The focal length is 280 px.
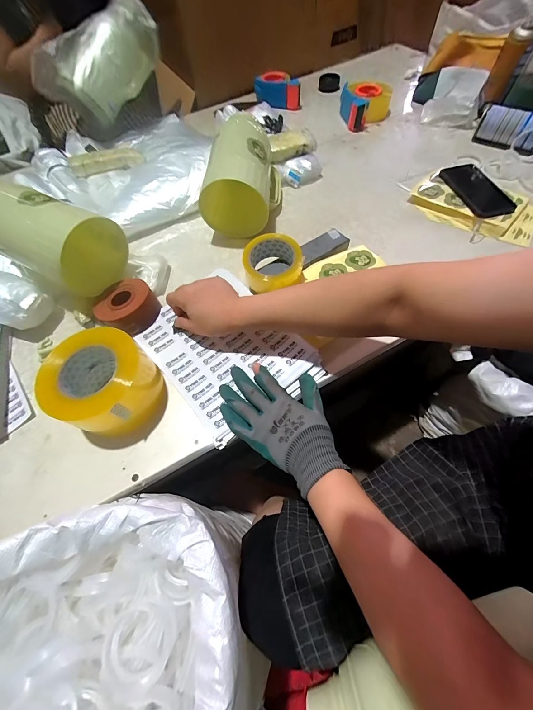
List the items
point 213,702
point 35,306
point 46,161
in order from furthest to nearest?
point 46,161 > point 35,306 > point 213,702

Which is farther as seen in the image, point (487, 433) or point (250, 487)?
point (250, 487)

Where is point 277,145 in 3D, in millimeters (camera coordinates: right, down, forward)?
(26, -506, 687)

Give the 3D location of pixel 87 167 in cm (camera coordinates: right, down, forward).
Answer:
(-43.7, -45.8, 69.2)

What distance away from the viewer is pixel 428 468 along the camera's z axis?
0.412 metres

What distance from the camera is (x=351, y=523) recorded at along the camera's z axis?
279 millimetres

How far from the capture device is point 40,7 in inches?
30.71

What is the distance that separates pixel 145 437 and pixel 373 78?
52.67 inches

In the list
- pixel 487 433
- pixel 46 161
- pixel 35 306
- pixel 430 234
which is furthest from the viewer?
pixel 46 161

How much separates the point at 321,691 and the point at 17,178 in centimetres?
107.8

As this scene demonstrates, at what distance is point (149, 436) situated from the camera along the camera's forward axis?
0.427 meters

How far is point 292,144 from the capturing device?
68.3 centimetres

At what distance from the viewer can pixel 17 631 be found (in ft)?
0.962

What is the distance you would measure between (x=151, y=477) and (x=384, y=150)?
91.3 cm

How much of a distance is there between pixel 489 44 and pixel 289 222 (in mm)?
788

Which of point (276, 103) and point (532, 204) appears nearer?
point (532, 204)

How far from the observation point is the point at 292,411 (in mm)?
391

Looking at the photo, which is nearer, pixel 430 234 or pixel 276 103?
pixel 430 234

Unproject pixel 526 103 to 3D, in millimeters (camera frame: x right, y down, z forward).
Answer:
(619, -597, 675)

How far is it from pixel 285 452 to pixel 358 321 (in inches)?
7.64

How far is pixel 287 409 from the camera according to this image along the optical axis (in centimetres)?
39.5

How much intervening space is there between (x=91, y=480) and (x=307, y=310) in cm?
38.6

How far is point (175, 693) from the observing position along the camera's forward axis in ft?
0.939
